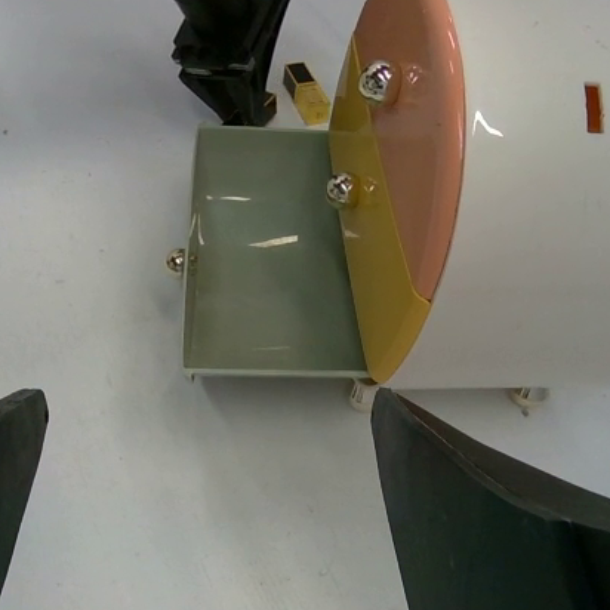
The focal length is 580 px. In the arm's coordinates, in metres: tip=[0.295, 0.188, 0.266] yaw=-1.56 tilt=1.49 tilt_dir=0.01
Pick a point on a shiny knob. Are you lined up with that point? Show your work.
Shiny knob: at (378, 85)
Where the gripper would land if it went straight down: (195, 597)
Error right in the picture ≈ 0.078 m
Error up in the picture ≈ 0.197 m
Picture right, in the arm's axes = (cos(yaw), sin(yaw)) = (cos(-1.56), sin(-1.56)) = (0.011, -1.000)
Picture up, in the arm's axes = (-sin(yaw), cos(yaw)) = (1.000, 0.011)
Move = error right * picture right + error up * picture up = 0.078 * (0.011, -1.000) + 0.197 * (1.000, 0.011) = (0.198, -0.076) m
New position = tip + move = (0.295, 0.188) + (0.198, -0.076) = (0.493, 0.112) m
Distance to move = sqrt(0.198^2 + (-0.076)^2) = 0.212 m
Lined up (within 0.02 m)? 0.212 >= 0.02, so no
